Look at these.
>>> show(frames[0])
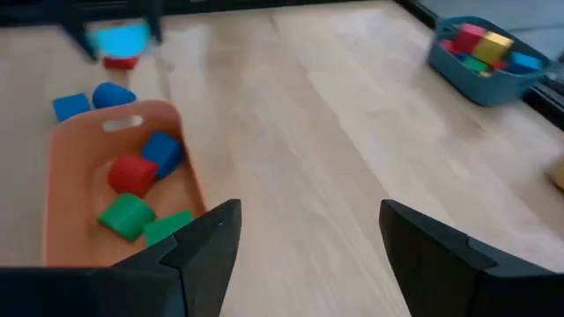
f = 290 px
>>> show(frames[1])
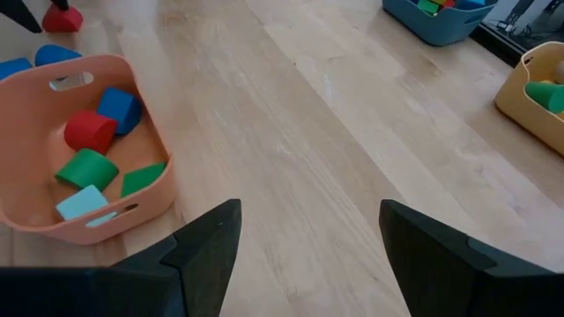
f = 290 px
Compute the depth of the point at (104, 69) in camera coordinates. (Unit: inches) 10.2
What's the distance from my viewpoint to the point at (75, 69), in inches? 9.7
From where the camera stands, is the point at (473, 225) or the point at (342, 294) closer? point at (342, 294)
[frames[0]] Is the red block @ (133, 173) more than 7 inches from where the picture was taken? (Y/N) Y
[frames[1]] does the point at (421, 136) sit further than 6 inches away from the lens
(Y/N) Y
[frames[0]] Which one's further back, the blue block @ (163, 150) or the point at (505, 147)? point at (505, 147)
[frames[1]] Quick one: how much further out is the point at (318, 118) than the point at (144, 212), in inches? 4.1
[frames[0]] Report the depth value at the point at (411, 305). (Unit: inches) 3.3
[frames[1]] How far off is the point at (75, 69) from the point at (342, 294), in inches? 11.4
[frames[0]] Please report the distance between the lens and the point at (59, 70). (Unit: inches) 14.4
